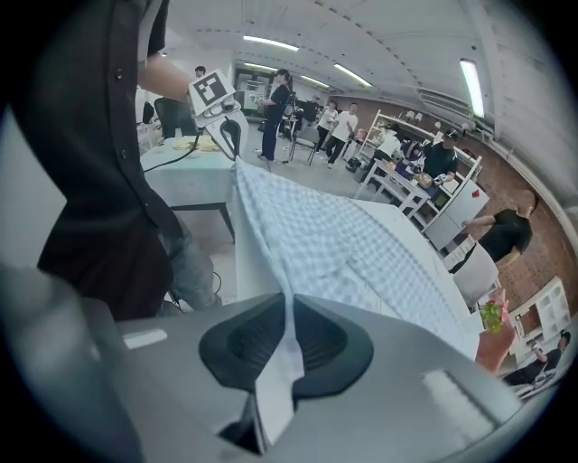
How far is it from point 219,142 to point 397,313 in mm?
513

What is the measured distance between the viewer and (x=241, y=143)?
27.7 cm

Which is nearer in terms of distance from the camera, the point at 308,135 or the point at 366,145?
the point at 308,135

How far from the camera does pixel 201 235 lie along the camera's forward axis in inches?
41.34

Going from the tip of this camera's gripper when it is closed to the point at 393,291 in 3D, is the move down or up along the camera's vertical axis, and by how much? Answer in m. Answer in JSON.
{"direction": "down", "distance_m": 0.082}

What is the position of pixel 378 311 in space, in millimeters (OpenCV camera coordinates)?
(155, 152, 198)

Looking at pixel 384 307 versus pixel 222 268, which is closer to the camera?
pixel 384 307

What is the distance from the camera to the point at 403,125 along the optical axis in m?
2.454

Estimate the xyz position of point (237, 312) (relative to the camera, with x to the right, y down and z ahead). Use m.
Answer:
(-0.032, 0.050, 0.070)

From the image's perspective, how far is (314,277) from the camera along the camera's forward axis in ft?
0.710

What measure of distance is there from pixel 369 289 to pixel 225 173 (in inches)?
27.80

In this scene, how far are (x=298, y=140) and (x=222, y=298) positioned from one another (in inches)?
118.38

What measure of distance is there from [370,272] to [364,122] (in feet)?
19.643

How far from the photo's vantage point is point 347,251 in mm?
273

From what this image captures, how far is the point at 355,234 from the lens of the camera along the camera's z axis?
0.323 metres

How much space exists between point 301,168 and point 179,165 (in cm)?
242.7

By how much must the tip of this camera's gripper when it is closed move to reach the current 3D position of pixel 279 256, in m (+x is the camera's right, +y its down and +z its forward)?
(-0.014, -0.006, 0.108)

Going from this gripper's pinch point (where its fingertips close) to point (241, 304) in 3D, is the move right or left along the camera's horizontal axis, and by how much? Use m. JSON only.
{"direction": "left", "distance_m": 0.026}

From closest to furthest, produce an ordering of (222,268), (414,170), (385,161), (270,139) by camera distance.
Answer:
(222,268) < (414,170) < (385,161) < (270,139)

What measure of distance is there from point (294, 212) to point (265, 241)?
0.112 metres

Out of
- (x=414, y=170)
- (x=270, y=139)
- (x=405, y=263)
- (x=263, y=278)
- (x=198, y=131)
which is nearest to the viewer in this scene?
(x=263, y=278)

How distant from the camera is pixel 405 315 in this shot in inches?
7.76

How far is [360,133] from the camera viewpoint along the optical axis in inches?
149.92

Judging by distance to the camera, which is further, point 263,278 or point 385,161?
point 385,161

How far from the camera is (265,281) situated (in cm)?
19.1

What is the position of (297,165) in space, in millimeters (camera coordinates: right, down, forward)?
(101, -1281, 2698)

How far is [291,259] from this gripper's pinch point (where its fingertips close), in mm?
118
